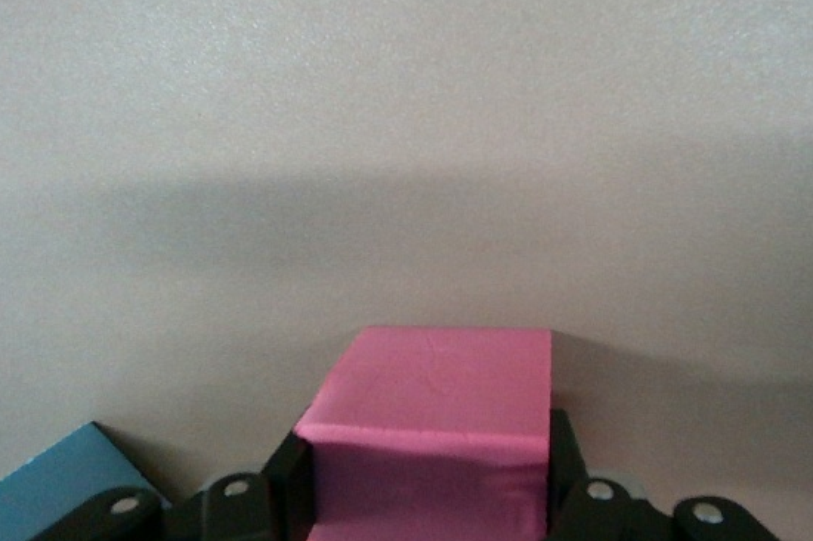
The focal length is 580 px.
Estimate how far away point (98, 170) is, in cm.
18.8
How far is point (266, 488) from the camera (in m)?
0.114
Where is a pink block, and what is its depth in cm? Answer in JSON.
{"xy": [426, 426], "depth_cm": 12.5}
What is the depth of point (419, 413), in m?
0.130
